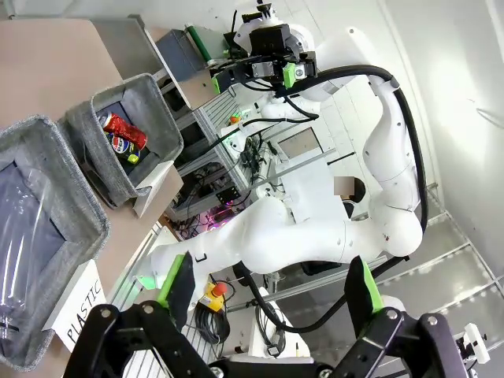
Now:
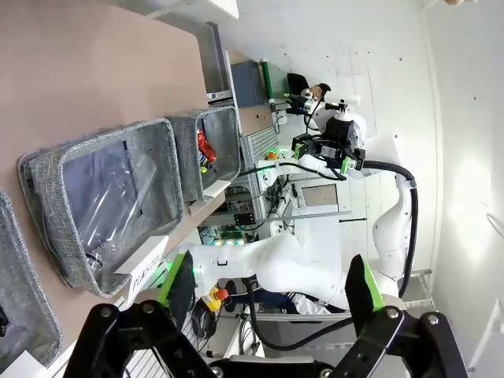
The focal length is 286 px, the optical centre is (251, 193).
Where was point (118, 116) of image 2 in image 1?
out of view
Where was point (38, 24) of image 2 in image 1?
out of view
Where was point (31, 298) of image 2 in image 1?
out of view
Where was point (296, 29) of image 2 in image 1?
out of view
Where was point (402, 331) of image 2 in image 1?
on the gripper
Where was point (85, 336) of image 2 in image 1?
on the gripper
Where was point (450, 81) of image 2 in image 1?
out of view
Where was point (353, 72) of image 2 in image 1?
[292, 9]
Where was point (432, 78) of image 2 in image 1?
out of view
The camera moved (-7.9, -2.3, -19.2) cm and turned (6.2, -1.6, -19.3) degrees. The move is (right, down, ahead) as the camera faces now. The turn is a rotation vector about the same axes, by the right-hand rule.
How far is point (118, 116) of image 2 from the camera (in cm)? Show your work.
Same point in image 1: out of view, so can't triangulate
Estimated depth ≈ 53.4 cm
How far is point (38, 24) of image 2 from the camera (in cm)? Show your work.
Same point in image 1: out of view, so can't triangulate
Estimated depth ≈ 31.9 cm
